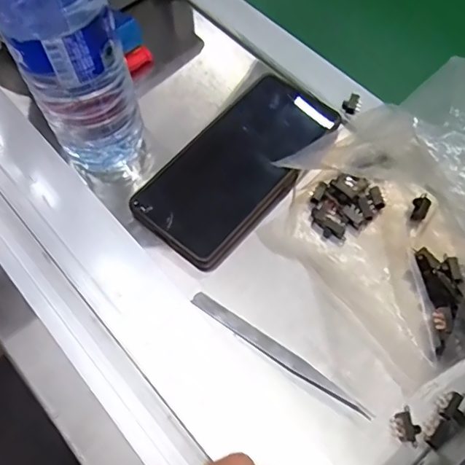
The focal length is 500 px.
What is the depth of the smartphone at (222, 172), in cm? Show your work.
Edges: (309, 95), (165, 242)
Actual size across the view ≈ 15.6 cm
Size in the image = √((309 - 165)² + (242 - 95)²) = 206 px
Depth = focal length × actual size / size in the image = 500 × 15.6 / 206 = 37.9 cm
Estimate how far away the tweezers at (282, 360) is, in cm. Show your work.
Edges: (192, 297), (369, 416)
Actual size across the view ≈ 13.4 cm
Size in the image = √((369 - 192)² + (416 - 297)²) = 213 px
Depth = focal length × actual size / size in the image = 500 × 13.4 / 213 = 31.5 cm
